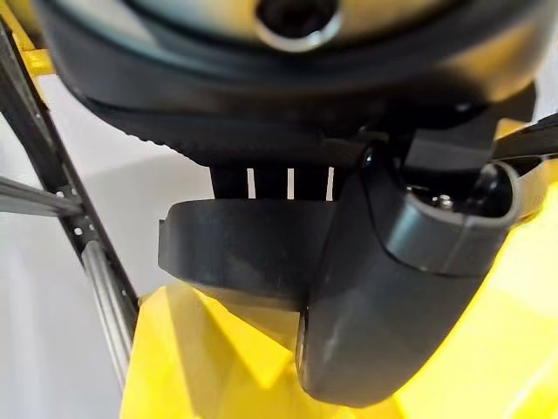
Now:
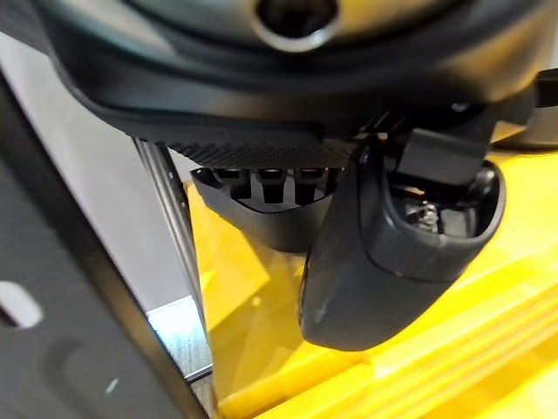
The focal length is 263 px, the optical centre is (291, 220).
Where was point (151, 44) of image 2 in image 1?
on the gripper
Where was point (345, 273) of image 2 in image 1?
on the gripper
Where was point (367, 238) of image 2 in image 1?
on the gripper
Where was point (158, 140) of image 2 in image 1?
on the gripper
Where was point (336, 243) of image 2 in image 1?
on the gripper
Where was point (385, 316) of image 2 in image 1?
on the gripper
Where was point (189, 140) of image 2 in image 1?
on the gripper
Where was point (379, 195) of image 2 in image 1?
on the gripper
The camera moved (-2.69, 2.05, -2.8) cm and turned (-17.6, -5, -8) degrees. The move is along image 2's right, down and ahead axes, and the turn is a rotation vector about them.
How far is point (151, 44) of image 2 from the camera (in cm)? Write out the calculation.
Same point in image 1: it moves with the camera, so can't triangulate
Estimated depth ≈ 4.6 cm
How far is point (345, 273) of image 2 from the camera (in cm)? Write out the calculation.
Same point in image 1: it moves with the camera, so can't triangulate
Estimated depth ≈ 7.5 cm
